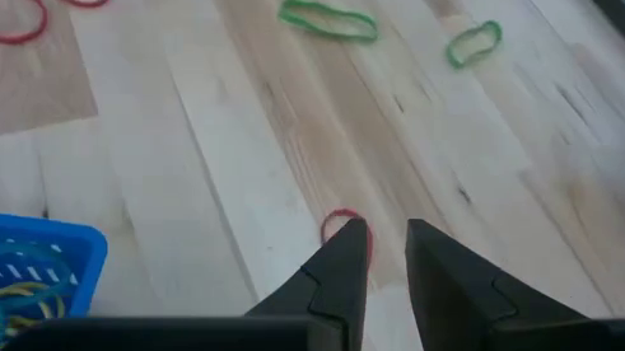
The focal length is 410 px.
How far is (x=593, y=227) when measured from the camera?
279 mm

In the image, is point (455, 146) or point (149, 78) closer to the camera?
point (149, 78)

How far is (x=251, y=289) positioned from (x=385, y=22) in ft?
0.753

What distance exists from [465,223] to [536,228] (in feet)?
0.181

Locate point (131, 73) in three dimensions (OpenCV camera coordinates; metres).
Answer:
(-0.106, -0.061, 0.251)

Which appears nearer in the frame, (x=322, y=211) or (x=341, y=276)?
(x=341, y=276)

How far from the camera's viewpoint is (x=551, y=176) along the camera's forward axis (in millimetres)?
291

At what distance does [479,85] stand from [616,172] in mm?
131

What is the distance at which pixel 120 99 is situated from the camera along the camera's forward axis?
241 mm

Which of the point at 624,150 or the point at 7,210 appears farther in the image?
the point at 624,150

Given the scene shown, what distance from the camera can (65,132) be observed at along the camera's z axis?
226 millimetres

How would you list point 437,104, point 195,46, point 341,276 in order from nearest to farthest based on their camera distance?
1. point 341,276
2. point 195,46
3. point 437,104

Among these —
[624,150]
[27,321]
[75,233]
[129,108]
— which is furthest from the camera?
[624,150]

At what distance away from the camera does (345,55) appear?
0.975 feet

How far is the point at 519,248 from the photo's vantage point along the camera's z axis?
0.257 meters

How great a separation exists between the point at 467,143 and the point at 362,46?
0.106 m

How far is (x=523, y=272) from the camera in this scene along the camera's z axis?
250 millimetres

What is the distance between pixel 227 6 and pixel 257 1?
0.024 m

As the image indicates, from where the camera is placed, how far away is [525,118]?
0.311m

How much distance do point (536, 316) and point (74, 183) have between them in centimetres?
21.9

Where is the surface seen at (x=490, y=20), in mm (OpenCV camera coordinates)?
(161, -140, 356)

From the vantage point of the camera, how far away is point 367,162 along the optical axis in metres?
0.260

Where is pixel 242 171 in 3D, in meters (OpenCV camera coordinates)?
(-0.039, -0.003, 0.238)
